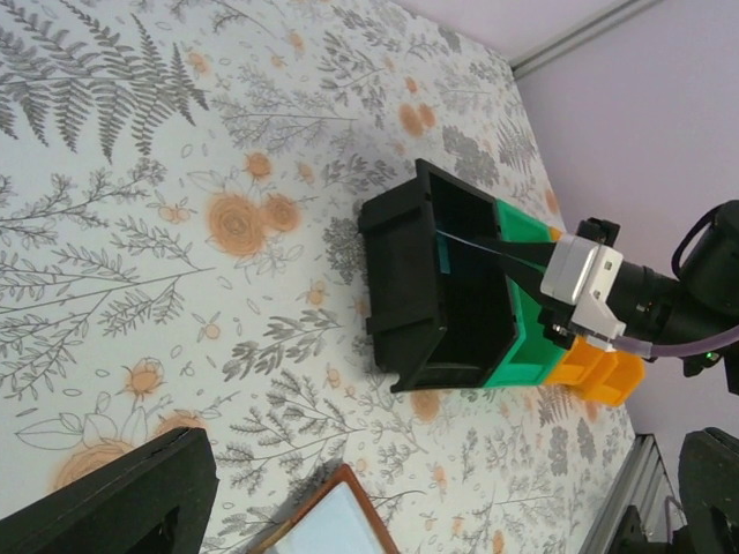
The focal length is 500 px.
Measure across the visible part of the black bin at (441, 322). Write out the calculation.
True size ≈ 18.5 cm
Edges: (427, 163), (447, 386)
Apparent size = √((447 − 427)² + (386 − 163)²) = 224 px
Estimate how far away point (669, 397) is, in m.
0.898
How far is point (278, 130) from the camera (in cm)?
39.8
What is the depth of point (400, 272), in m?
0.407
